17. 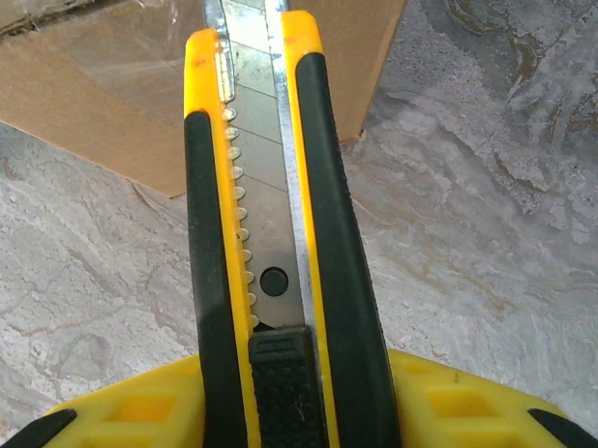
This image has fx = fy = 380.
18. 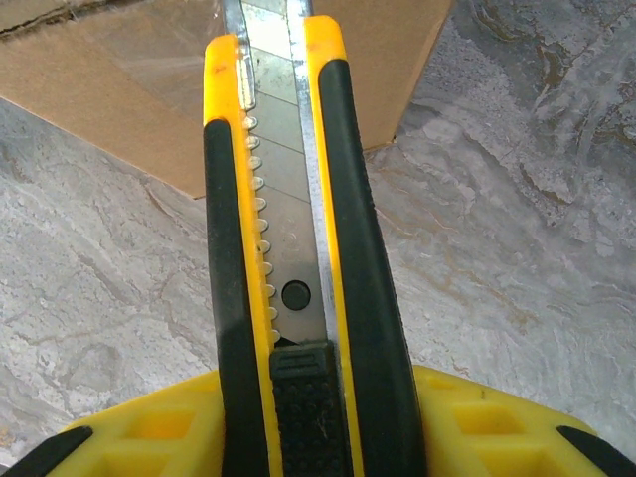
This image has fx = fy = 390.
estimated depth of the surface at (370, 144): 24.2 centimeters
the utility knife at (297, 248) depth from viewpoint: 7.5 centimeters
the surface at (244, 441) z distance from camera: 6.8 centimeters
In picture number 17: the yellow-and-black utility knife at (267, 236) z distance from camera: 7.5 centimeters
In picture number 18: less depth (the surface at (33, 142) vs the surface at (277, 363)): the surface at (277, 363)
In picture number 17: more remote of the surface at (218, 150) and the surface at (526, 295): the surface at (526, 295)
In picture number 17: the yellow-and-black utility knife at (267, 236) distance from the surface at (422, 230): 18.8 centimeters
